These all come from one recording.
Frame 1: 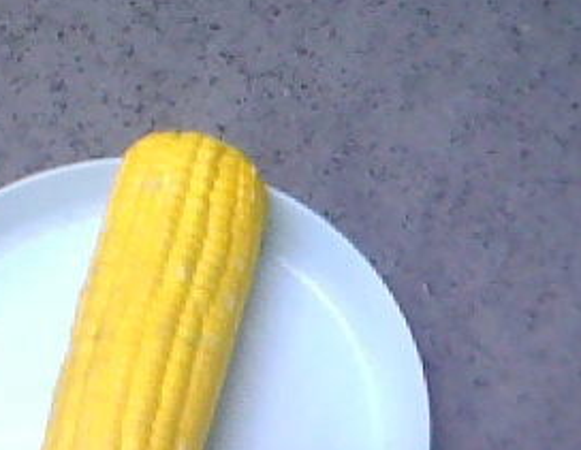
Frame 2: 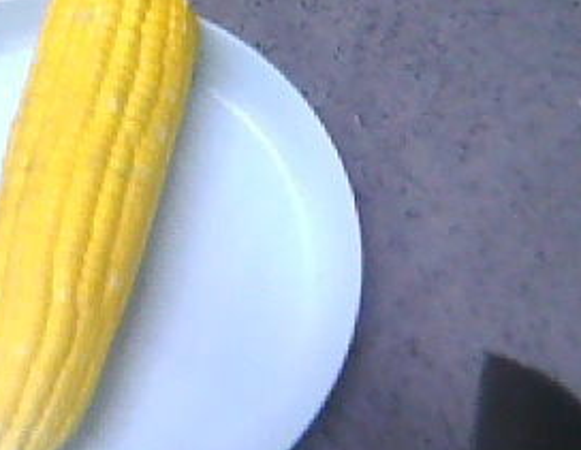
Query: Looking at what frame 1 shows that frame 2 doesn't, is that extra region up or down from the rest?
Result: up
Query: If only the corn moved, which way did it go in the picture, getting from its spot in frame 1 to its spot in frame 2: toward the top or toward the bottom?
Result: toward the top
